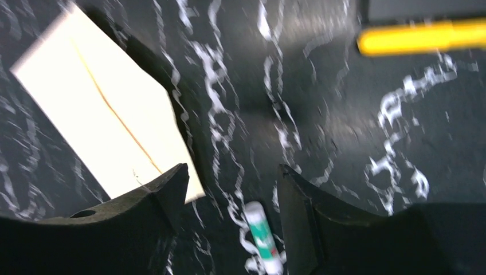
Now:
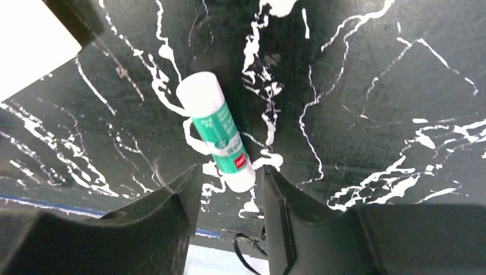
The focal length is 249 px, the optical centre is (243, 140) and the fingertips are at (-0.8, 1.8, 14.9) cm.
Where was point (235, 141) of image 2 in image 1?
[270, 239]
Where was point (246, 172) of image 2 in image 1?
[277, 259]
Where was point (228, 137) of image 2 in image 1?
[266, 234]
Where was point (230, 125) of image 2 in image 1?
[267, 228]
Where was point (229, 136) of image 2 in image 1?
[267, 234]
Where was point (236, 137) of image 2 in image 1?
[270, 236]
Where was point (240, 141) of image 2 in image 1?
[272, 238]
